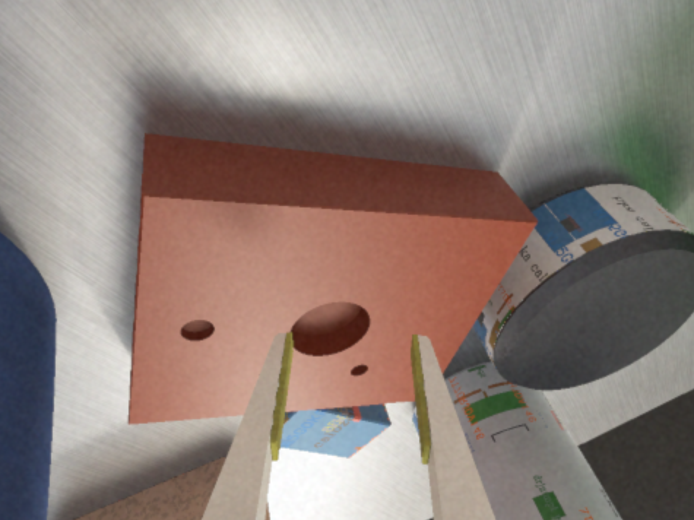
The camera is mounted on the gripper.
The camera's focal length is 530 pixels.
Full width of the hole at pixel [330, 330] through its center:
2.6cm
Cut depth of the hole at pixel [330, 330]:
0.9cm
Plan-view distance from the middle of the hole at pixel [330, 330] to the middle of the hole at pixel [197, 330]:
4.0cm
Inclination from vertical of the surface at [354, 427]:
89 deg
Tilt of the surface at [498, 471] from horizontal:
90 deg
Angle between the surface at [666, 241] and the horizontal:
44 deg
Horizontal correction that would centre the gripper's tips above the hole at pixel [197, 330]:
4.1cm
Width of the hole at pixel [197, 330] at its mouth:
0.9cm
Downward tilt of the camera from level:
43 deg
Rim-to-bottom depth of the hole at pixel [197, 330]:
0.3cm
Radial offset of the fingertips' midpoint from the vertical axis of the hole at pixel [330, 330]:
2.9cm
